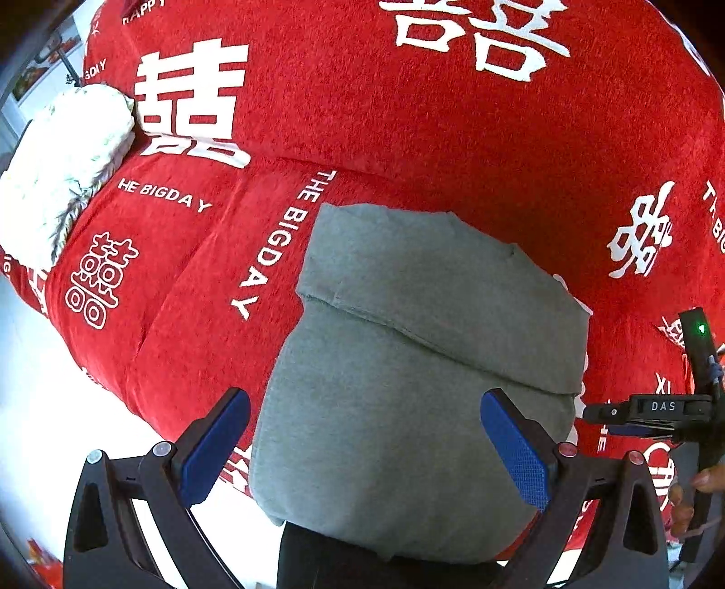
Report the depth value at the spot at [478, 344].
About 0.332 m.
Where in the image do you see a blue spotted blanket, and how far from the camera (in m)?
Not in frame.
